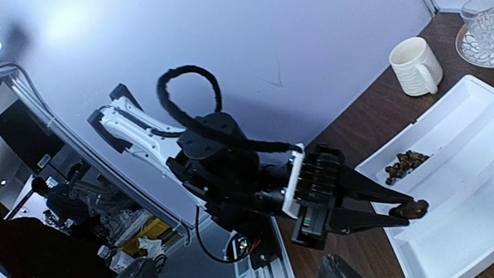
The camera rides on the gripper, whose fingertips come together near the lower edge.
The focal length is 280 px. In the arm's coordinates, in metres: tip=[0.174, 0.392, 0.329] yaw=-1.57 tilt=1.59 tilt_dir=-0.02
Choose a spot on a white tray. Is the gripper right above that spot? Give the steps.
White tray: pixel (445, 249)
Spot straight below the gripper: below the picture
Offset right in the picture ≈ 0.083 m
Offset up in the picture ≈ 0.120 m
Picture right, in the arm's axes = (cos(yaw), sin(yaw)) = (cos(-1.57), sin(-1.57)) = (0.001, -1.000)
Picture up, in the arm's axes = (-sin(yaw), cos(yaw)) = (1.000, 0.001)
Move = offset right · picture right + offset up · picture up = 0.083 · (0.001, -1.000) + 0.120 · (1.000, 0.001) = (0.120, -0.083) m
Target = tip + move = (0.174, 0.392) + (0.120, -0.083) = (0.294, 0.309) m
Distance to move = √(0.120² + (-0.083)²) = 0.146 m
Lined up (within 0.02 m)? 0.146 ≥ 0.02, so no
